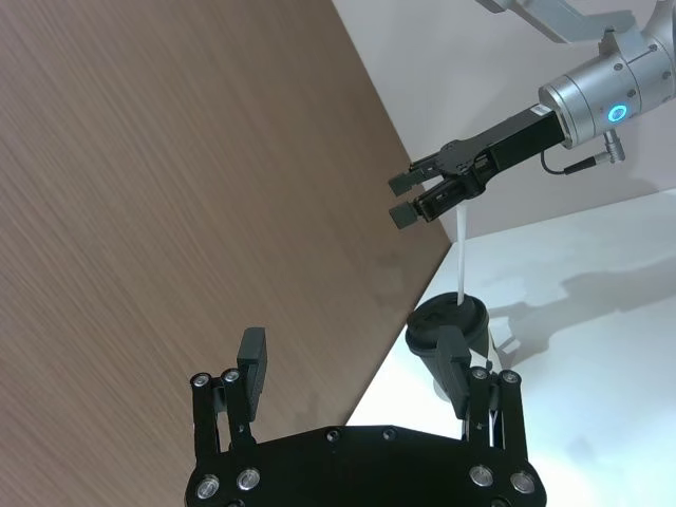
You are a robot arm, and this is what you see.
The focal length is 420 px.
Operator: What's the camera depth reading for point [365, 228]?
Robot: I'd say 0.648 m.
Operator: Let me know the depth of point [40, 33].
Robot: Its depth is about 0.351 m.
Operator: Quick check: how far is point [542, 454] from point [128, 474]?
Robot: My estimate is 0.347 m.
Operator: Tell me the distance from the viewpoint to point [128, 474].
Robot: That's 0.333 m.
